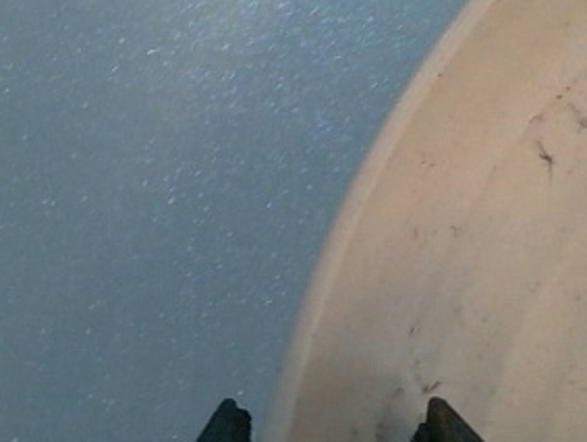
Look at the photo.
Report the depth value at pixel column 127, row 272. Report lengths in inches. 4.7 inches
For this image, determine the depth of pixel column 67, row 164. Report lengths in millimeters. 121 millimeters
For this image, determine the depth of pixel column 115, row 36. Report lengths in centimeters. 12.4 centimeters
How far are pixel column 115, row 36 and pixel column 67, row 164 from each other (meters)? 0.021 meters
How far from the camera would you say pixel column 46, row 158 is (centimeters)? 12.1 centimeters
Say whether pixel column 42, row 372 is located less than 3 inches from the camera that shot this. no
